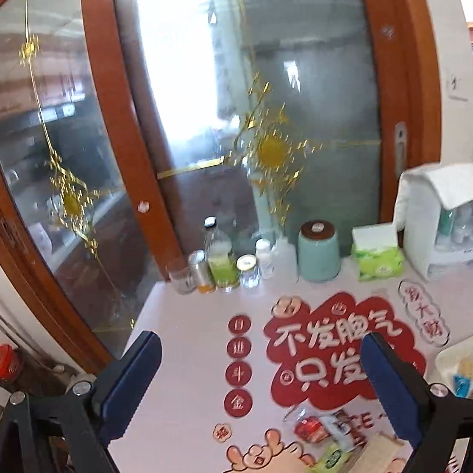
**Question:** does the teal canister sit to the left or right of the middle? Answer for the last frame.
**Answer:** right

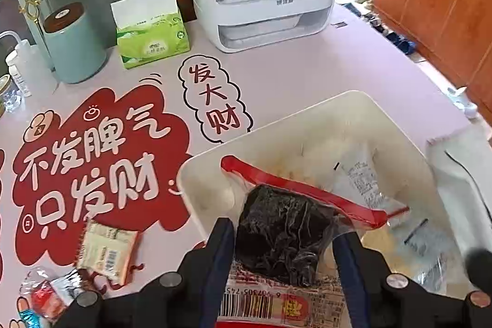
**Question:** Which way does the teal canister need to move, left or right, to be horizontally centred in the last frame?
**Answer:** right

